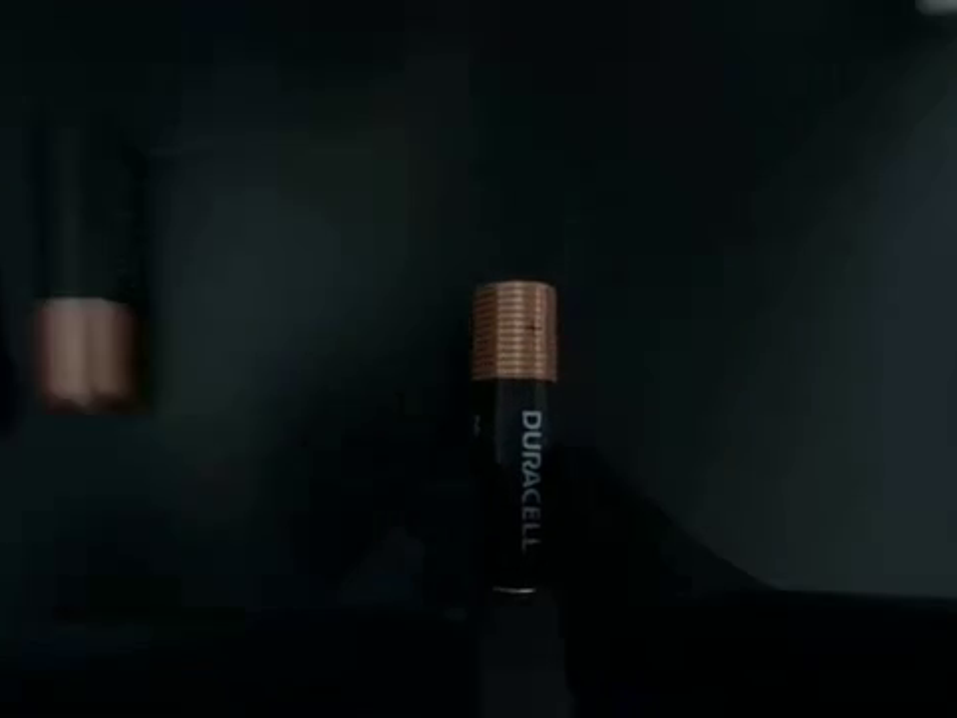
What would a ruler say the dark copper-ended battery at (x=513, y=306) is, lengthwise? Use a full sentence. Tip to tip, the dark copper-ended battery at (x=513, y=306) measures about 4.8 centimeters.
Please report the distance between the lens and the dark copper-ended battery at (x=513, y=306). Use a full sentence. Relative to the camera, the dark copper-ended battery at (x=513, y=306) sits at a depth of 10.5 centimeters.
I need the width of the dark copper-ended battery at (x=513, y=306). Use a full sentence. To grasp the dark copper-ended battery at (x=513, y=306), the gripper must open about 1.2 centimeters.
